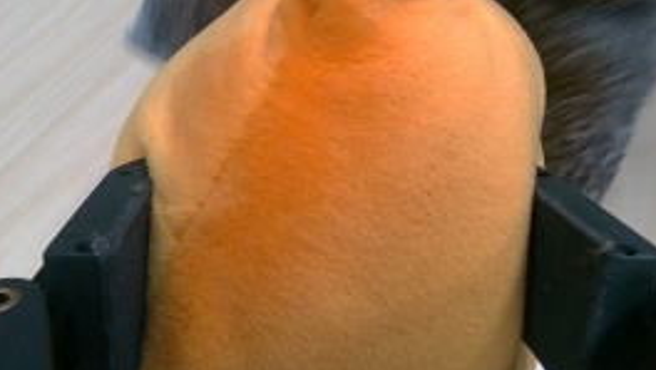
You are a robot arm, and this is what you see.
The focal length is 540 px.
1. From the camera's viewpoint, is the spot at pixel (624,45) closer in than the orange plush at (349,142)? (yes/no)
no
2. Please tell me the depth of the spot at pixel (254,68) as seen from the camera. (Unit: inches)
3.1
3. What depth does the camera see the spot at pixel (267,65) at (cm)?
7.7
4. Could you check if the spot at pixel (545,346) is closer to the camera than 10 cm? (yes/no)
yes
